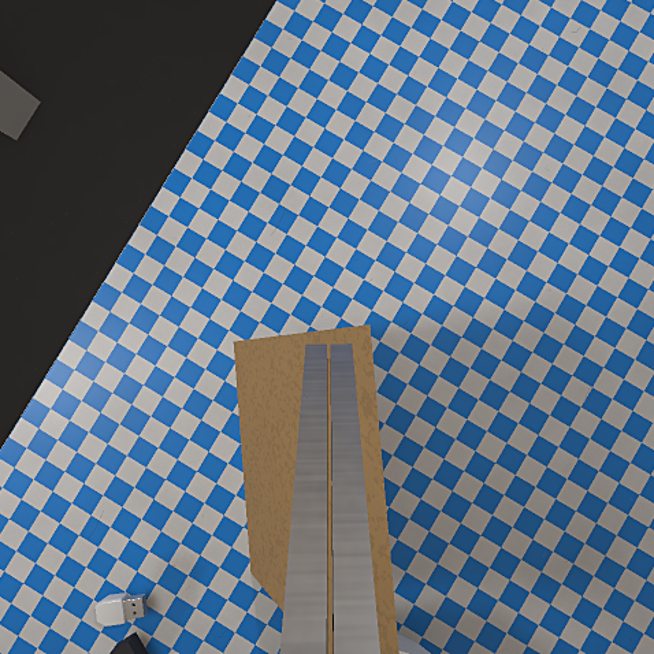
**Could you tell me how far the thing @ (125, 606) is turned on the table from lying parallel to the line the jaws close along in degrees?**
around 8°

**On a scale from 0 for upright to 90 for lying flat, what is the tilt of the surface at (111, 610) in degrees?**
around 90°

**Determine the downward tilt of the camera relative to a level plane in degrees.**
around 87°

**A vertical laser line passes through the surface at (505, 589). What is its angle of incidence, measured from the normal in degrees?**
around 0°

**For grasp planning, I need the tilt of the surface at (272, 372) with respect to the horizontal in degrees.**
around 54°

